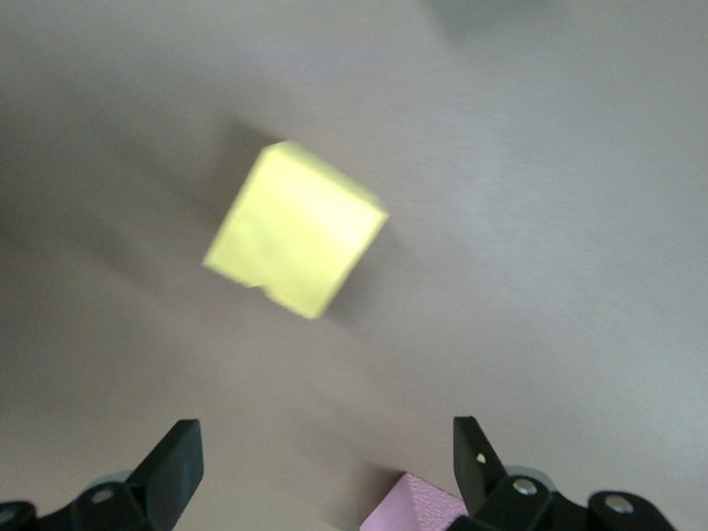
### Straight-line distance, gripper fingertips to the yellow block seen at (299, 226)? In millimeters, please. A rough figure will do. Just the number.
82

### Is the gripper going to be short of the purple block seen at (416, 506) even after moving 50 millimeters in the direction it points? (Y/N)
Y

### Tell me whether the purple block seen at (416, 506) is left or right of the end effector.
right

### in gripper frame, up/down to the purple block seen at (416, 506)? In millimeters, please. A rough figure will do.
down 113

